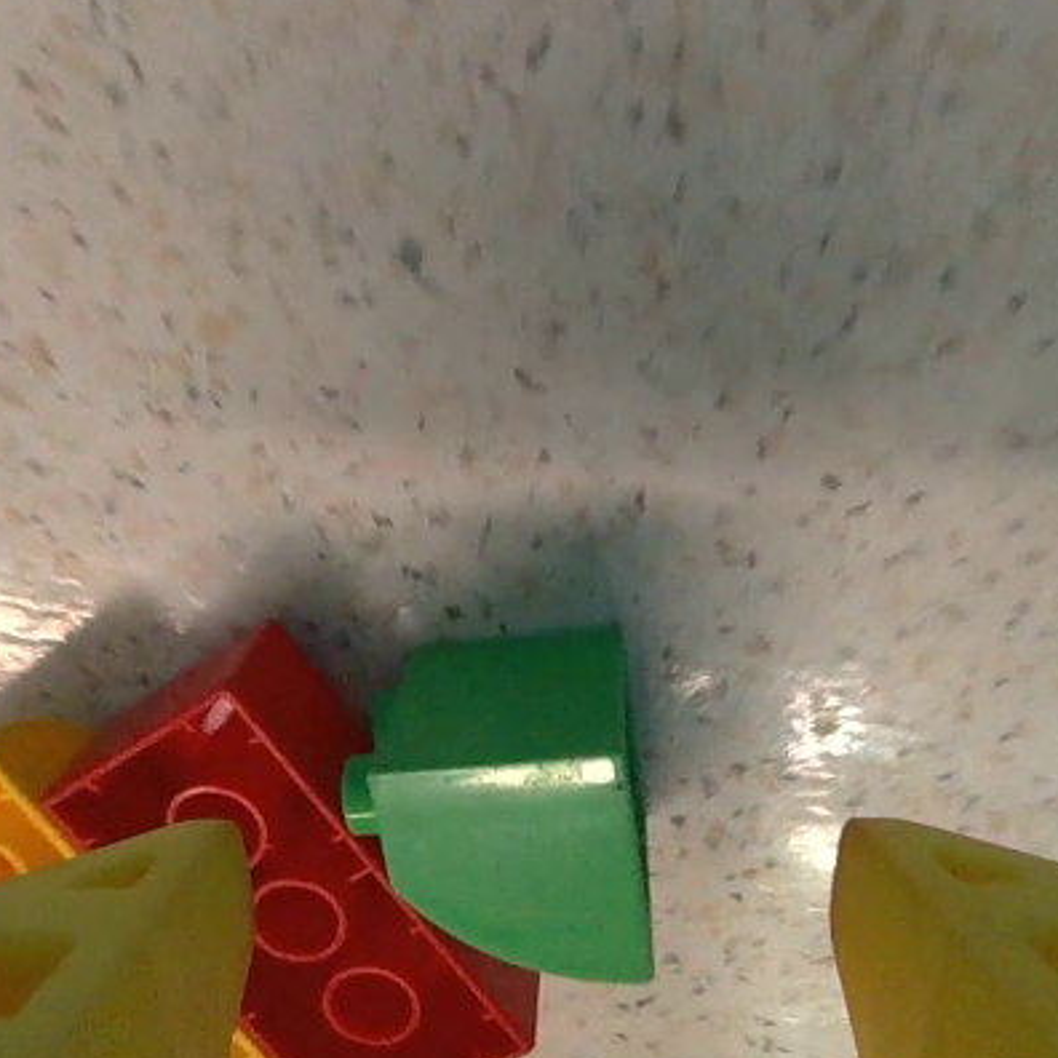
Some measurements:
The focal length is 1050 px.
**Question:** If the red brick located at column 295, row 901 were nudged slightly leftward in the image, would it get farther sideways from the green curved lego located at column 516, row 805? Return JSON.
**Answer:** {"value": "yes"}

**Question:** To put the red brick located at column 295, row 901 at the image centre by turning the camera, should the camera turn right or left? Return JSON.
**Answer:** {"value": "left"}

